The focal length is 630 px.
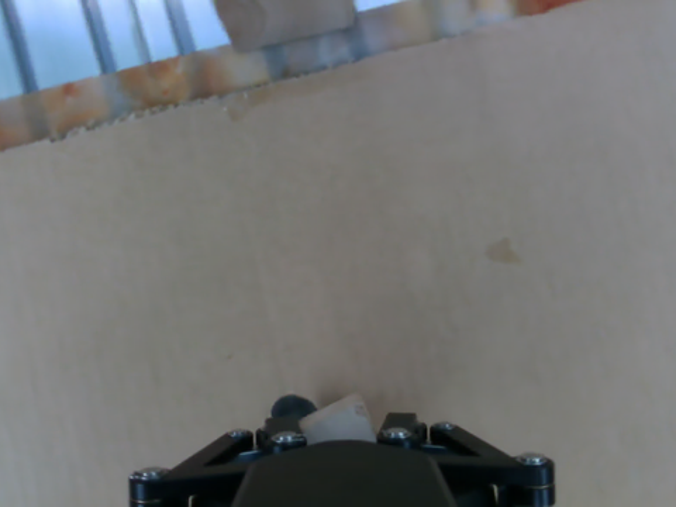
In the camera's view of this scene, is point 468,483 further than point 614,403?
No

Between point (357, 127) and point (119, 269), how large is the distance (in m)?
0.131

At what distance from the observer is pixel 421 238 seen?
29.9cm

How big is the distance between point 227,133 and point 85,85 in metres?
0.075

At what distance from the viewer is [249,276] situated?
300 mm

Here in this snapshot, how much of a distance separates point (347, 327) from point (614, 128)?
6.17 inches

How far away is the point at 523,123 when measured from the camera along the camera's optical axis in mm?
301

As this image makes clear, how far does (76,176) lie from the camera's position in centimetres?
30.6

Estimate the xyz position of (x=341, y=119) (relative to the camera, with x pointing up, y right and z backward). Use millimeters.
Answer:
(64, 2, -304)

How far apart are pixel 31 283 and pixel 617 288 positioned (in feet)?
0.899

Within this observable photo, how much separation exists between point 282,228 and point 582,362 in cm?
15.3

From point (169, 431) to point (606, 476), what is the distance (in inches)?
7.98

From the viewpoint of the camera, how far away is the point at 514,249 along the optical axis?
11.70 inches

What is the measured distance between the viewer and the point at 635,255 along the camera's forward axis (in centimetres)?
29.5

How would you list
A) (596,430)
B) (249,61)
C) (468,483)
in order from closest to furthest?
(468,483) < (596,430) < (249,61)

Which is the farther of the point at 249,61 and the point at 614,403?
the point at 249,61

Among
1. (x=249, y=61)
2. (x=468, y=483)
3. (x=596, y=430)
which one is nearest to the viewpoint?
(x=468, y=483)

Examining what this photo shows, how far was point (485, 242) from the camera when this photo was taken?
0.298 metres

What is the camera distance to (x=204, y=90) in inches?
12.29

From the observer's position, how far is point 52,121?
31.3 centimetres

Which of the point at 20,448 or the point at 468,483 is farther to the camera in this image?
the point at 20,448

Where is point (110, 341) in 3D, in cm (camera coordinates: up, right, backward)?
(-4.1, -10.7, -30.0)

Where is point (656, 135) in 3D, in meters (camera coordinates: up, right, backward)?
(0.055, 0.150, -0.299)
